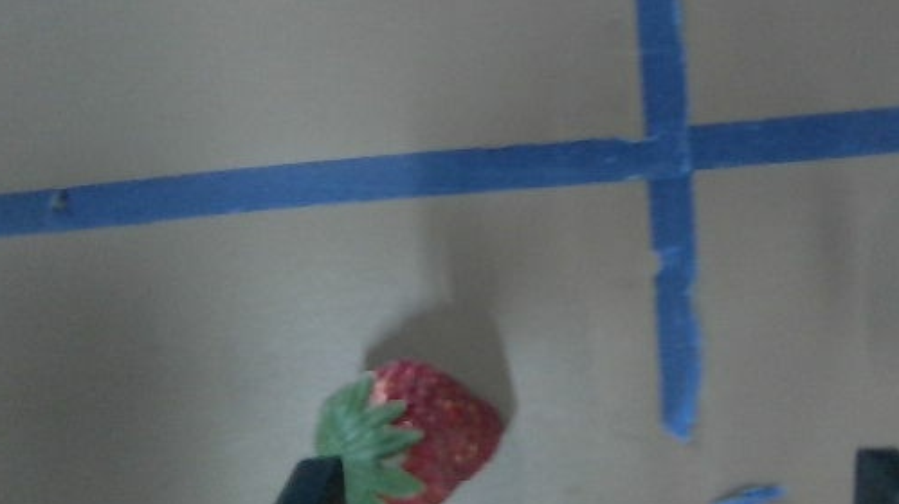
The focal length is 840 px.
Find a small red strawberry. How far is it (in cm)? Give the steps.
Pixel: (409, 431)
Opposite edges: (369, 372), (444, 499)
Apparent span = sqrt((444 - 369)**2 + (499 - 372)**2) = 147 px
Physical span ~ 2.9 cm
Distance = focal length * physical span / apparent span = 840 * 2.9 / 147 = 16.6 cm
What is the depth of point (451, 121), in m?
0.185
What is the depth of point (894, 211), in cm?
18.1
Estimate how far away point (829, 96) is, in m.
0.180
